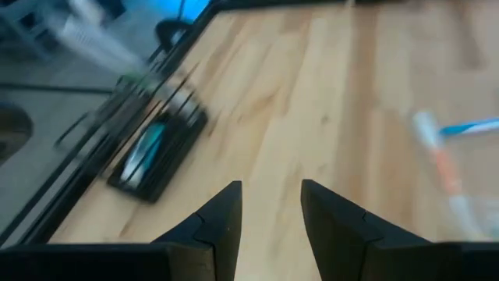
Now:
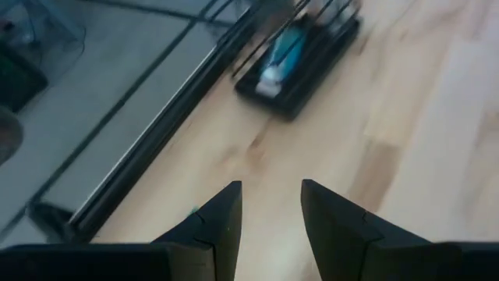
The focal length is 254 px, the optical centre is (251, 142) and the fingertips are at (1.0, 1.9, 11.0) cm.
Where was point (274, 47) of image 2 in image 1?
[138, 142]
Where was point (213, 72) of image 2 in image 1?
[83, 179]
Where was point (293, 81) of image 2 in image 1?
[154, 169]
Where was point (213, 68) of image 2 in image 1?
[82, 176]
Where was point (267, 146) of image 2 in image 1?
[135, 228]
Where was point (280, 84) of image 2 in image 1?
[146, 173]
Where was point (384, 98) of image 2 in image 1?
[224, 173]
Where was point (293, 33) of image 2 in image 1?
[157, 128]
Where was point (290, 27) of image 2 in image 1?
[153, 124]
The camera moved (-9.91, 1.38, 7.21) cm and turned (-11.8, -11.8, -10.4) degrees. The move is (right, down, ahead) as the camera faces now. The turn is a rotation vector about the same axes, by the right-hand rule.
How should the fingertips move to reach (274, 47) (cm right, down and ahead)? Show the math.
Match in image 1: (138, 142)
Lens distortion: small
Without the rotation = (138, 142) rotated by (11.8, 11.8, 10.4) degrees = (200, 76)
Disparity in x = 200 − 274 = -74 px
Pixels from centre = 200 − 251 = -51 px
Depth = (focal length × move right − pixels from centre × move ahead) ÷ disparity = (254 × (-9.91) − (-51) × 7.21) ÷ (-74) = (-2517.14 − (-367.71)) ÷ (-74) = -2149.43 ÷ (-74) = 29.0 cm
Right of the camera = (x − centre x) × depth ÷ focal length = (274 − 251) × 29.0 ÷ 254 = 2.6 cm
Down from the camera = (y − centre y) × depth ÷ focal length = (47 − 142) × 29.0 ÷ 254 = -10.8 cm
Offset = (right, down, depth) − fingertips = (2.6, -10.8, 29.0) − (1.0, 1.9, 11.0) = (1.6, -12.7, 18.0) cm
Between the fingers? no
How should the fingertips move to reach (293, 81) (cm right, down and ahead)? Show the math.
Match in image 1: (154, 169)
Lens distortion: small
Without the rotation = (154, 169) rotated by (11.8, 11.8, 10.4) degrees = (211, 104)
Disparity in x = 211 − 293 = -82 px
Pixels from centre = 211 − 251 = -40 px
Depth = (focal length × move right − pixels from centre × move ahead) ÷ disparity = (254 × (-9.91) − (-40) × 7.21) ÷ (-82) = (-2517.14 − (-288.4)) ÷ (-82) = -2228.74 ÷ (-82) = 27.2 cm
Right of the camera = (x − centre x) × depth ÷ focal length = (293 − 251) × 27.2 ÷ 254 = 4.5 cm
Down from the camera = (y − centre y) × depth ÷ focal length = (81 − 142) × 27.2 ÷ 254 = -6.5 cm
Offset = (right, down, depth) − fingertips = (4.5, -6.5, 27.2) − (1.0, 1.9, 11.0) = (3.5, -8.4, 16.2) cm
Between the fingers? no
